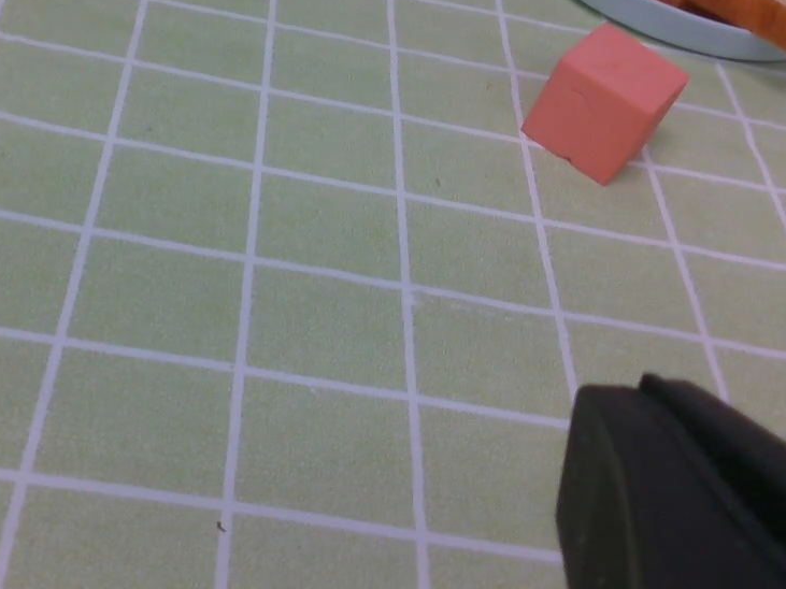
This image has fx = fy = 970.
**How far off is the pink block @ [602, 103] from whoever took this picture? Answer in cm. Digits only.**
33.0

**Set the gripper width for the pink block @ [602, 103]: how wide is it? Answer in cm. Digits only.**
3.9

